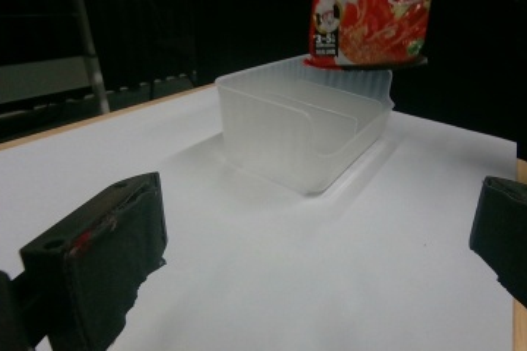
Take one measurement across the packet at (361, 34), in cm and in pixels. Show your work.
Physical span ≈ 13.9 cm
Edges: (311, 34), (425, 34)
Span in pixels = 425 - 311 = 114 px
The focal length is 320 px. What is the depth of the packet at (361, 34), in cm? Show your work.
Distance = focal length · physical span / span in pixels = 320 · 13.9 / 114 = 39.0 cm
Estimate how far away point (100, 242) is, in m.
0.063
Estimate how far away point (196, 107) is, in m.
0.503
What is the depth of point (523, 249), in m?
0.076
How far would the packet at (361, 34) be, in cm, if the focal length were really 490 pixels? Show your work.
Distance = focal length · physical span / span in pixels = 490 · 13.9 / 114 = 59.7 cm
